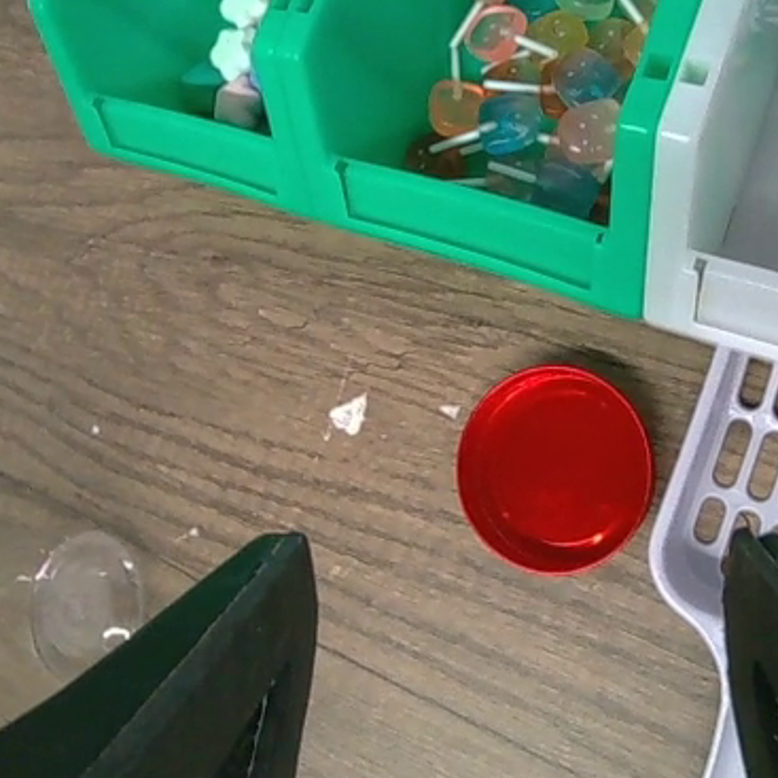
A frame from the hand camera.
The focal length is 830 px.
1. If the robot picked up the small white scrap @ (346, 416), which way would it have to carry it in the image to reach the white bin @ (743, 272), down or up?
up
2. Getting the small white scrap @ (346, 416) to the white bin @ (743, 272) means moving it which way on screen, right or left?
right
